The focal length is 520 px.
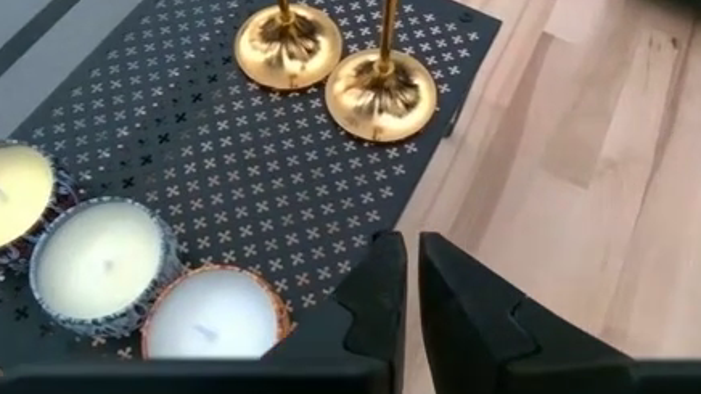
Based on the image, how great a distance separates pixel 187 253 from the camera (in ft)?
0.908

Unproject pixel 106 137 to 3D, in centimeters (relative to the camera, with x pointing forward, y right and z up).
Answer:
(30.3, -14.1, 3.5)

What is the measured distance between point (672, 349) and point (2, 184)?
1.498ft

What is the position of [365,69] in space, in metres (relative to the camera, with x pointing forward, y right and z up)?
(0.308, 0.009, 0.076)

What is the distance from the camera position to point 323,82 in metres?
0.322

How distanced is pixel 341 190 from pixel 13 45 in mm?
1592

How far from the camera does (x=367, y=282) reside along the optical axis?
8.1 centimetres

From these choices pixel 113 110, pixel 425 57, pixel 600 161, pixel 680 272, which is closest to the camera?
pixel 113 110

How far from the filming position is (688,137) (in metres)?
0.473

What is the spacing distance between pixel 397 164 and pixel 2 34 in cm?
165.0

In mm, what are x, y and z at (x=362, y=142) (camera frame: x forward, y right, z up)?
(306, 7, 32)

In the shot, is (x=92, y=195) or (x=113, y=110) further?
(x=113, y=110)

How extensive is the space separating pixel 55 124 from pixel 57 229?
89mm

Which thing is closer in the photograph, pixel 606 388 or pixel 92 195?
pixel 606 388

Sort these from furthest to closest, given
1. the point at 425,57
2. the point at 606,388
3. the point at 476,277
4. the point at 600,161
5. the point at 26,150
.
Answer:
the point at 600,161 → the point at 425,57 → the point at 26,150 → the point at 476,277 → the point at 606,388

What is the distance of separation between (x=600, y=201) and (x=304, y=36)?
0.295 meters

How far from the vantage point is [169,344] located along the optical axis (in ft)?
0.736

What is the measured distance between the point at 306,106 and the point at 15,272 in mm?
174

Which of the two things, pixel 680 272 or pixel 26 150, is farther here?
pixel 680 272

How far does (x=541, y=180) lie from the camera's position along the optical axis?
451 millimetres

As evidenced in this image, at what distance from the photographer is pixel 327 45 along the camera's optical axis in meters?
0.322

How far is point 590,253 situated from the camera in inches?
16.76

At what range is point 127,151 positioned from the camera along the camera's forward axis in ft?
0.987
